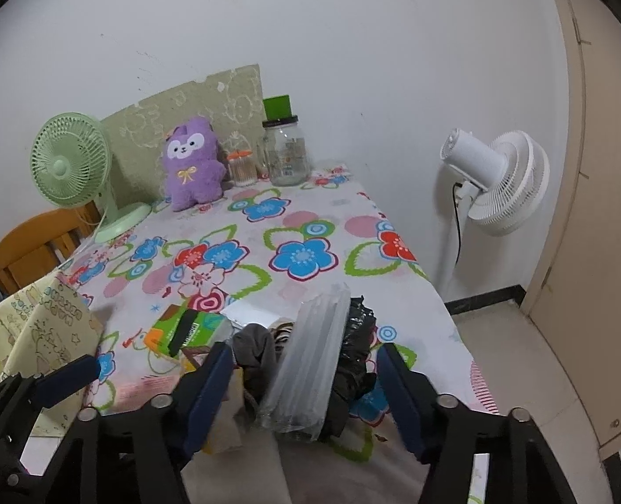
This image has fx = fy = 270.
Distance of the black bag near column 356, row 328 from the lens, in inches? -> Estimated at 7.2 in.
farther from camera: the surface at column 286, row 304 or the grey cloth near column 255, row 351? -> The surface at column 286, row 304, I'd say.
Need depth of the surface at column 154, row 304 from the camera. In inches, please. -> Depth: 11.2 in.
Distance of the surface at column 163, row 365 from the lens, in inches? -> Its depth is about 8.2 in.
